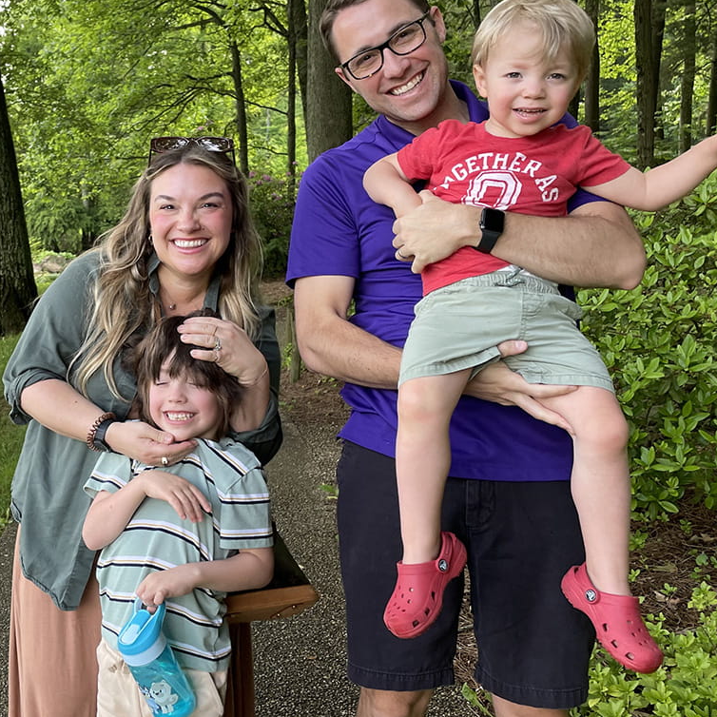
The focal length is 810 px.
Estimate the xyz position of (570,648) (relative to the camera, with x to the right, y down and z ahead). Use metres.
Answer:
(0.52, 0.71, 1.95)

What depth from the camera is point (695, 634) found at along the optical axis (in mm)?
3140

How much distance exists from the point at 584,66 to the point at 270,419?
4.06 ft

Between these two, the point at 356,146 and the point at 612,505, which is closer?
the point at 612,505

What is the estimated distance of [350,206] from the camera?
2167 mm

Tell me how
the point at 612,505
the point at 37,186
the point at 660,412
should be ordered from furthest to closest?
the point at 37,186
the point at 660,412
the point at 612,505

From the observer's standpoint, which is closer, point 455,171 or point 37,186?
point 455,171

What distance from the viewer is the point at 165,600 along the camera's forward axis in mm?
1893

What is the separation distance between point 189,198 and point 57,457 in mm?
775

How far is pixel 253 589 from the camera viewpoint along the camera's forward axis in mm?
2061

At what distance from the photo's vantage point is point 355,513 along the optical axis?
2.15 m

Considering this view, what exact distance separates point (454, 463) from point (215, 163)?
1.04m

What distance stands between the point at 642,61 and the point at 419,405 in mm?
10695

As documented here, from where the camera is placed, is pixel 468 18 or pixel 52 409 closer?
pixel 52 409

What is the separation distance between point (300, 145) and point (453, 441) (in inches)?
1157

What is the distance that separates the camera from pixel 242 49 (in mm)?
19928

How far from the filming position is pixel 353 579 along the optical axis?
7.07 ft

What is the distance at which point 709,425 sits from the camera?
4.23 meters

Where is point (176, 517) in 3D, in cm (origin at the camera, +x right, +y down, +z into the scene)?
(-44, 39, 196)

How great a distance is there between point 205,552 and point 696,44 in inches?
631

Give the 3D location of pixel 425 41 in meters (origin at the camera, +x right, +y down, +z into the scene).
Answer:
(0.18, -0.86, 2.21)

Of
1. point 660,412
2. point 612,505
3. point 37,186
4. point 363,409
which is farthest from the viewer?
point 37,186

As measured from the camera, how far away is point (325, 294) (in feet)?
7.06
